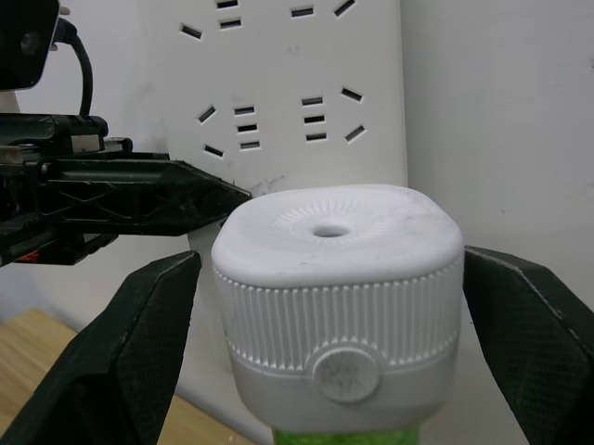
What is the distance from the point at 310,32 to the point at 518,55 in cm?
7.1

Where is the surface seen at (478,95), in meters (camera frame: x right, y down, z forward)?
(0.066, -0.046, 0.130)

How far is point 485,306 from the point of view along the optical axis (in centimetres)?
8.1

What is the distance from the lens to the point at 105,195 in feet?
0.41

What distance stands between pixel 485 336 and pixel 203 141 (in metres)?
0.10

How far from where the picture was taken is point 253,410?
7.6 centimetres

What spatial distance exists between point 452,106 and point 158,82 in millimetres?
106

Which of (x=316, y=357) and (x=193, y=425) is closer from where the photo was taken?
(x=316, y=357)

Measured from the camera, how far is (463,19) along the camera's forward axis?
4.85 inches

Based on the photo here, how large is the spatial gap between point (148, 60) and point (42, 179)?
0.05 metres

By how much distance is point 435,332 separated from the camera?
0.244 ft

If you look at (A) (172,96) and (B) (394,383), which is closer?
(B) (394,383)

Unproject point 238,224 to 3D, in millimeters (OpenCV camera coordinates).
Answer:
(-15, 0, 90)

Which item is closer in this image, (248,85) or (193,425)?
(248,85)

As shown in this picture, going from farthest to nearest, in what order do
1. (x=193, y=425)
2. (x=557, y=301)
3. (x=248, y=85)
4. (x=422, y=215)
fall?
(x=193, y=425), (x=248, y=85), (x=422, y=215), (x=557, y=301)

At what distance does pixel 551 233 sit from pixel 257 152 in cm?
11.3

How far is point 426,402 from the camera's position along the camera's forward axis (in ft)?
0.24

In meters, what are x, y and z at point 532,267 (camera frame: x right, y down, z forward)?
(0.048, 0.009, 0.074)

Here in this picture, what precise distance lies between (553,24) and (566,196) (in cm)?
5.8

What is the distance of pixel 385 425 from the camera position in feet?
0.24

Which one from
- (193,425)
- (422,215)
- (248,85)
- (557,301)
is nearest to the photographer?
(557,301)

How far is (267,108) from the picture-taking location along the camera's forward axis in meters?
0.12

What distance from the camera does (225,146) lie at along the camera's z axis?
0.13m
